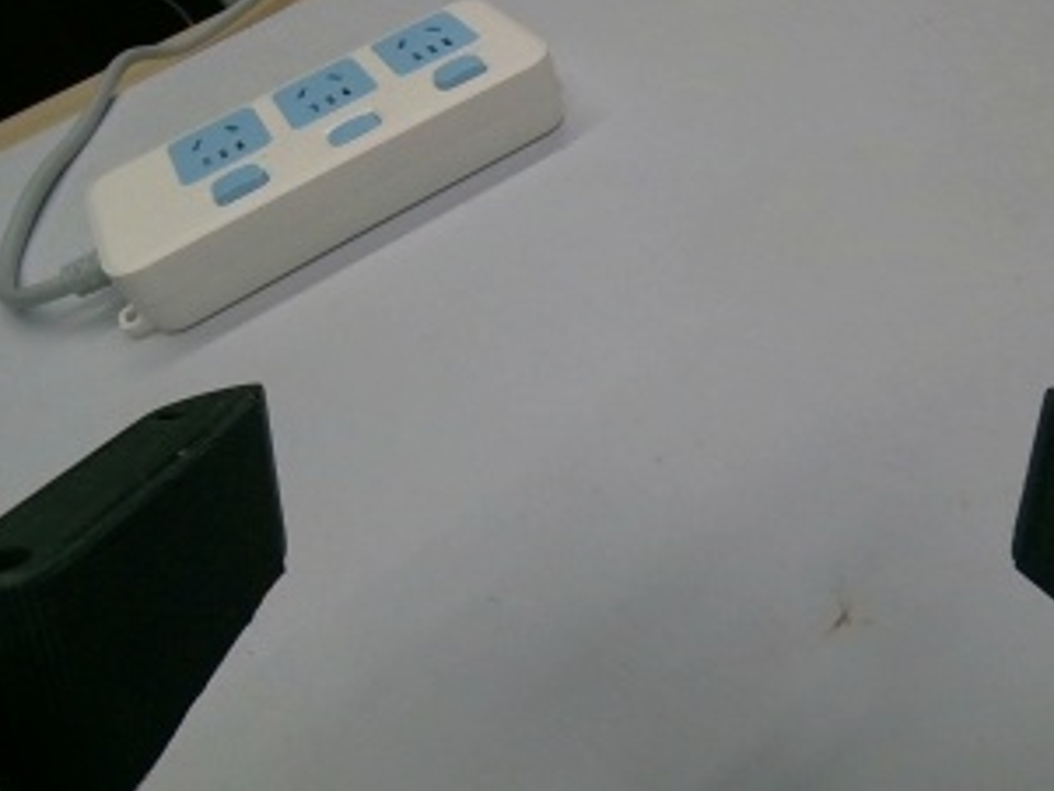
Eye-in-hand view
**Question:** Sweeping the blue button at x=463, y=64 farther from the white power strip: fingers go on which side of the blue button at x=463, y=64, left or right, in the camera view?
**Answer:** left

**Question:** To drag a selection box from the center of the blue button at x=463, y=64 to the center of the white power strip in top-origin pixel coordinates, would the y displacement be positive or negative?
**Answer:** positive

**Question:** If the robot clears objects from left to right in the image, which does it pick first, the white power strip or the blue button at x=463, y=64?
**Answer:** the white power strip

